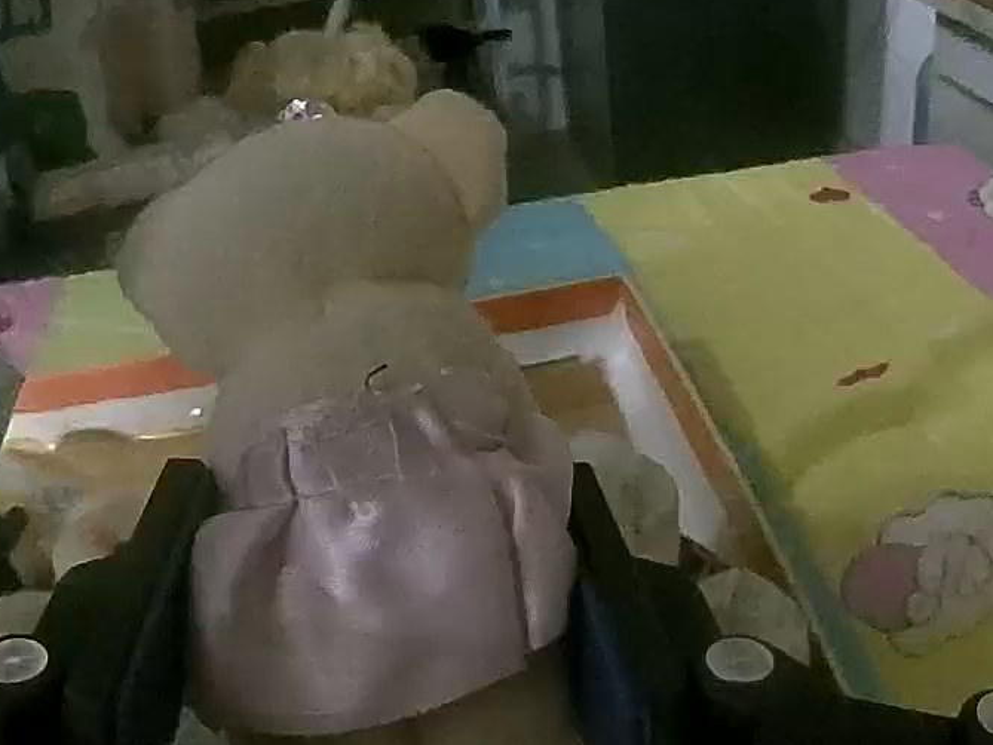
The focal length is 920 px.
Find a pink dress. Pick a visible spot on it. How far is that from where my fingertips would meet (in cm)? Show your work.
Where the fingertips would meet: pixel (395, 496), depth ≈ 12.9 cm
Pink dress: pixel (385, 567), depth ≈ 9.0 cm
Ahead = object depth − fingertip depth = 9.0 − 12.9 = -3.9 cm
Right of the fingertips ≈ -0.1 cm
Down from the fingertips ≈ -0.3 cm
Total distance = √(ahead² + right² + down²) = √((-3.9)² + (-0.1)² + (-0.3)²) = 3.9 cm
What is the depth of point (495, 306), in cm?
30.3
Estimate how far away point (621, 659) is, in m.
0.079
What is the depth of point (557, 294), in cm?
30.3
